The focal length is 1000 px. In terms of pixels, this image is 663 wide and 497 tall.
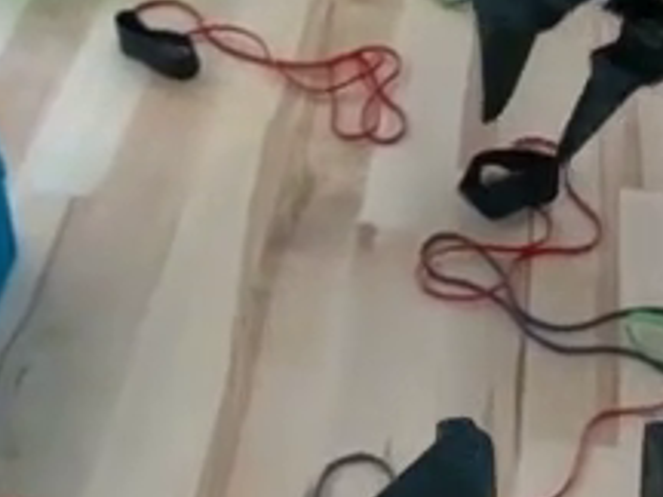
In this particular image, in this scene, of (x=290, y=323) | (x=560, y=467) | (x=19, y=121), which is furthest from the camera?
(x=19, y=121)

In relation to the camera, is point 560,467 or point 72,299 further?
point 72,299

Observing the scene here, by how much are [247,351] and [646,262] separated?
0.198 metres

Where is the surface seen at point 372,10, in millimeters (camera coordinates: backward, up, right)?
(-606, 142, 27)

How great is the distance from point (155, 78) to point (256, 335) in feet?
0.611

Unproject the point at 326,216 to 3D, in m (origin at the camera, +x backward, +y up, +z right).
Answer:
(-0.507, 0.016, -0.001)

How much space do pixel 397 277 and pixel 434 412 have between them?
0.076 metres

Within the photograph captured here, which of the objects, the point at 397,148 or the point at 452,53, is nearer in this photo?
the point at 397,148

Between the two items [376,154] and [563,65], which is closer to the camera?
[376,154]

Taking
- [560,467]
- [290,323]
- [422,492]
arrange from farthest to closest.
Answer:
[290,323] > [560,467] > [422,492]

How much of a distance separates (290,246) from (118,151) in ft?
0.367

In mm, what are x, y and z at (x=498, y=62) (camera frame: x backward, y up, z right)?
(-472, 89, 81)

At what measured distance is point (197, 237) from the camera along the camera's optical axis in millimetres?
502

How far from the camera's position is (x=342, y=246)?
49.4 cm

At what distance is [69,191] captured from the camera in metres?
0.525

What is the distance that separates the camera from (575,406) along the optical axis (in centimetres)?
43.0

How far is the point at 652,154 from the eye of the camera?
52.4 cm

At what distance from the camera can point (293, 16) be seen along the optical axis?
0.606 meters

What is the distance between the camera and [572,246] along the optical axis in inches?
19.15

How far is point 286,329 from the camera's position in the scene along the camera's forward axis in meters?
0.464

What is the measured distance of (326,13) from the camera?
607 millimetres

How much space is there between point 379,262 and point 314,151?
82 millimetres
